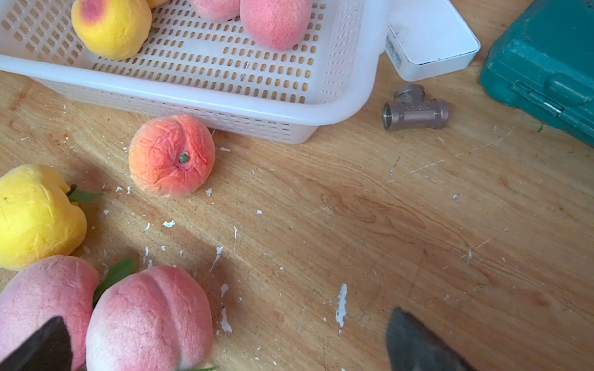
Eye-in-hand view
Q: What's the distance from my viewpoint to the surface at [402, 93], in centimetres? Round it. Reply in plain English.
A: The camera sees the surface at [402, 93] at a depth of 32 centimetres.
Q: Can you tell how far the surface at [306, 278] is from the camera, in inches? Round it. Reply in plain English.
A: The surface at [306, 278] sits 11 inches from the camera.
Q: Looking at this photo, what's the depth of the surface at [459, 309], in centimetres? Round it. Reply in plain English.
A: The distance between the lens and the surface at [459, 309] is 28 centimetres.
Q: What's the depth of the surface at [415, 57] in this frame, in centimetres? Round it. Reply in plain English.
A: In camera coordinates, the surface at [415, 57] has a depth of 33 centimetres.
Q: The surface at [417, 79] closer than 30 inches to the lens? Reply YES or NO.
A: YES
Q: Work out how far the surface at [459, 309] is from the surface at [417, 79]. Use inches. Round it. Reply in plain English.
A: The actual distance between the surface at [459, 309] and the surface at [417, 79] is close to 8 inches.
